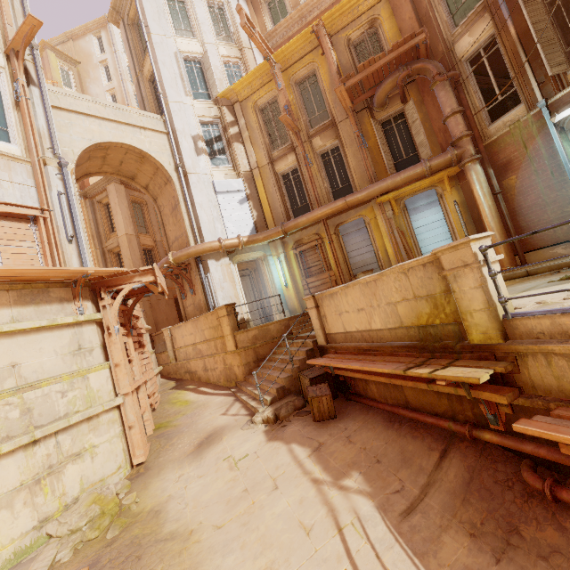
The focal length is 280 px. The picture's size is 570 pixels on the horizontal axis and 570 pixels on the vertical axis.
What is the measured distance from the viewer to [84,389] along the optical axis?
6562 mm

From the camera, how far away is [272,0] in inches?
677

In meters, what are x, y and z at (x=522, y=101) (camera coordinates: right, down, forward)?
(7.63, -5.91, 9.16)

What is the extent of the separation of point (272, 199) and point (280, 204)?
1.64ft

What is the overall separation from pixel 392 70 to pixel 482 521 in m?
14.0

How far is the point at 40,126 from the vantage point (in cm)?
954

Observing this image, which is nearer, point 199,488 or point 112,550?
point 112,550

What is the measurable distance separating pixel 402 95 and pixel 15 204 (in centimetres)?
1400

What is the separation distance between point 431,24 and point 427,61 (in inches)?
72.1

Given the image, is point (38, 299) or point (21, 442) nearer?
point (21, 442)

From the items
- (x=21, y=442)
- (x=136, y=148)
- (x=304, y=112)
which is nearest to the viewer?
(x=21, y=442)

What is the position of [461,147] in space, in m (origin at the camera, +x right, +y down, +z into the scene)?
(6.24, -4.85, 10.05)

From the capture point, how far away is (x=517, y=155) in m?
9.26

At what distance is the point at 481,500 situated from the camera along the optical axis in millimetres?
3756

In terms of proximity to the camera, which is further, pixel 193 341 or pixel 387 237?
pixel 193 341

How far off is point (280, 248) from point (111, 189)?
14.3 m

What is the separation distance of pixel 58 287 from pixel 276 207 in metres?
10.2

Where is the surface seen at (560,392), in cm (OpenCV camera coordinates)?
(322, 125, 333)

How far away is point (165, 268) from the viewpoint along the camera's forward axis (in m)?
13.2

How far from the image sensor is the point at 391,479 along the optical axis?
4594 millimetres

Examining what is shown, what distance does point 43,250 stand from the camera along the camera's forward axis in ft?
28.2

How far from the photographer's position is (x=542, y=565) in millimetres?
2982

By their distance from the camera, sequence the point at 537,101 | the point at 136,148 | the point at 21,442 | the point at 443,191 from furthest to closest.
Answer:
the point at 136,148
the point at 443,191
the point at 537,101
the point at 21,442
